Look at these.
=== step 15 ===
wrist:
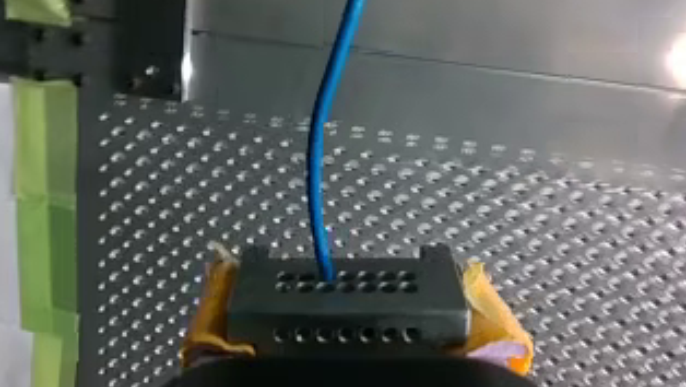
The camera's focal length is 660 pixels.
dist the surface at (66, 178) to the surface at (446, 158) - 0.294 meters
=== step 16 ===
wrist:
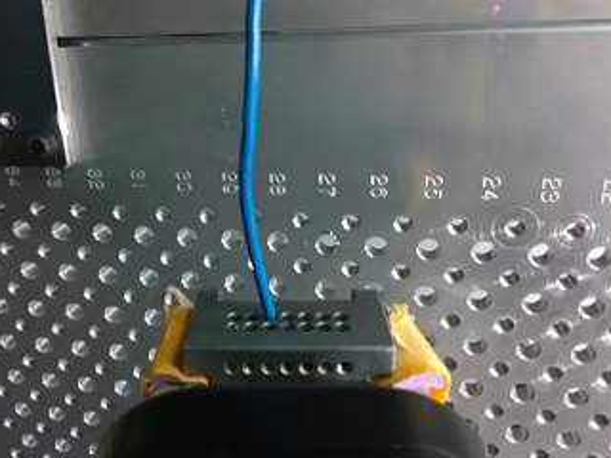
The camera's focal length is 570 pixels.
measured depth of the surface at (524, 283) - 0.223 meters
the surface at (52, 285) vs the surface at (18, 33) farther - The surface at (52, 285)
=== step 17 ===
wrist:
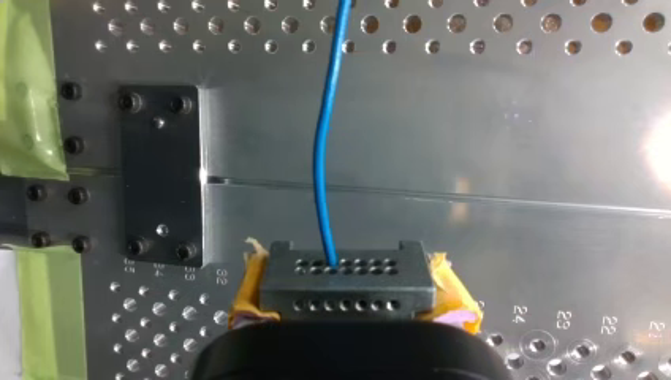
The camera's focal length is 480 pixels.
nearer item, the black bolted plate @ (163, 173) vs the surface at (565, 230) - The surface at (565, 230)
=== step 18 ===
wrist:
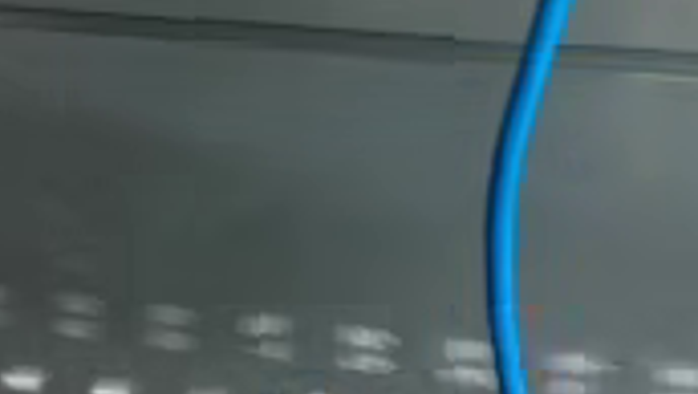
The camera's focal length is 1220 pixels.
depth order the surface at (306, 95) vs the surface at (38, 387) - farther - The surface at (38, 387)
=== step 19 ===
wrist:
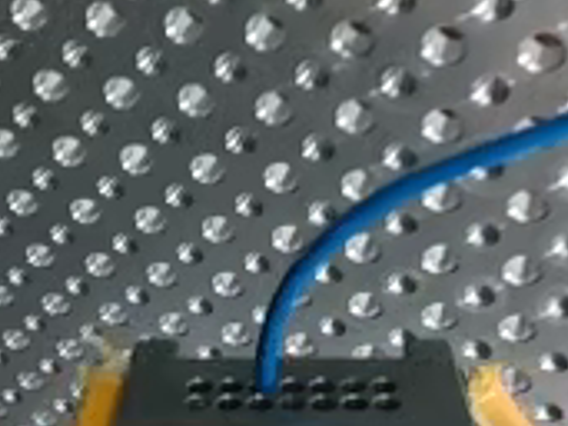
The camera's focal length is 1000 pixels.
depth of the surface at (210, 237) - 0.272 meters
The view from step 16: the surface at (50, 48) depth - 0.224 meters
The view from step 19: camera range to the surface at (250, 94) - 0.238 meters
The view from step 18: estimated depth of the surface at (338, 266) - 0.224 meters
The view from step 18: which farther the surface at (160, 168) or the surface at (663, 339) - The surface at (160, 168)
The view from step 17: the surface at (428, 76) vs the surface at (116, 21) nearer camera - The surface at (428, 76)
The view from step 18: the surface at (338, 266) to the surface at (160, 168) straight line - 0.038 meters
